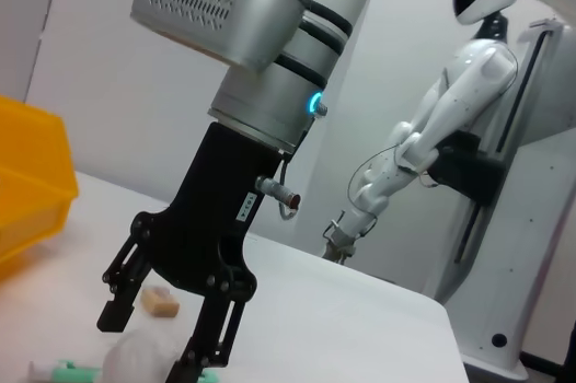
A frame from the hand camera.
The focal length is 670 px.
Q1. For a two-finger grasp, how wide is the tan eraser? Give it in cm. Digits only.
A1. 3.0

Q2. How far away from the viewer does the tan eraser sit? Give it in cm. Digits only.
A2. 54.4

